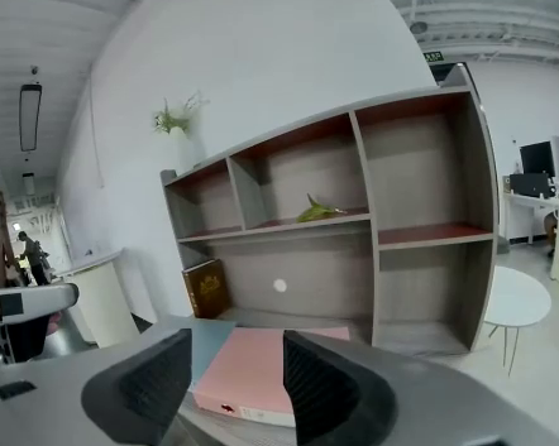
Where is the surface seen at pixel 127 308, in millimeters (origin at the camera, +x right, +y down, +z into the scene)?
(-923, 526, 864)

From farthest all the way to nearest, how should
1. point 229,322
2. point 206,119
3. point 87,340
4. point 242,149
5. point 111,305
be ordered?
point 87,340 > point 111,305 > point 206,119 > point 229,322 > point 242,149

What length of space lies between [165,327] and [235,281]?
0.319m

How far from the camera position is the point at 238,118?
0.593 metres

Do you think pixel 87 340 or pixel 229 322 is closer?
pixel 229 322

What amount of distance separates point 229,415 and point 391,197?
2.012ft

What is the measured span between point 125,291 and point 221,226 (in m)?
1.467

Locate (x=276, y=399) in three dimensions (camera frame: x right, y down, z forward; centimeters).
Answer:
(0.9, 31.3, 26.2)

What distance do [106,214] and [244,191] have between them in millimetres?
1478

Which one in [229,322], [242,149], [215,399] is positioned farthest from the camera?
[229,322]

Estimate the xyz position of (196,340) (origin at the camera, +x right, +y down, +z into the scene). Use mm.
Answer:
(-226, 336, 447)

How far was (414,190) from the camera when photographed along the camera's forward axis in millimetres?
443

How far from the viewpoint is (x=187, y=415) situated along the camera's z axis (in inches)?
10.03

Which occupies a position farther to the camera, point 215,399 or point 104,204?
point 104,204

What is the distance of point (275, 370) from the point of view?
0.334m

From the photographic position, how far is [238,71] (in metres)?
0.558

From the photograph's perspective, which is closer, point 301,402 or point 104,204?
point 301,402

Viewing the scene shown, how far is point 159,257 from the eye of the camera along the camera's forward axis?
3.060ft

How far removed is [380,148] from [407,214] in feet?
0.572

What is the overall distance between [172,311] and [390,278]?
117.7cm

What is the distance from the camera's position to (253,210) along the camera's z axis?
1.796 ft

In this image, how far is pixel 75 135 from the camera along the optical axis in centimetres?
136.5

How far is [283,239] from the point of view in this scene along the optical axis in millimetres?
601
